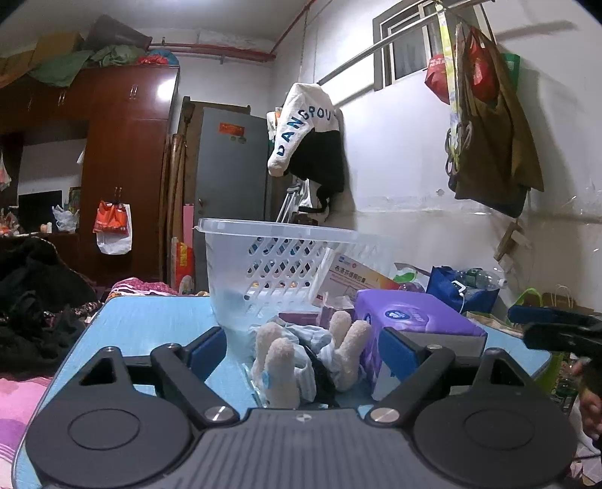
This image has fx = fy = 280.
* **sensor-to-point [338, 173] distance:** 5.0 feet
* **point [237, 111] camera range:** 8.8 feet
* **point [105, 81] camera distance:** 5.3 feet
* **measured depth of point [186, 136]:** 8.3 feet
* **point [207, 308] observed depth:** 1.3 feet
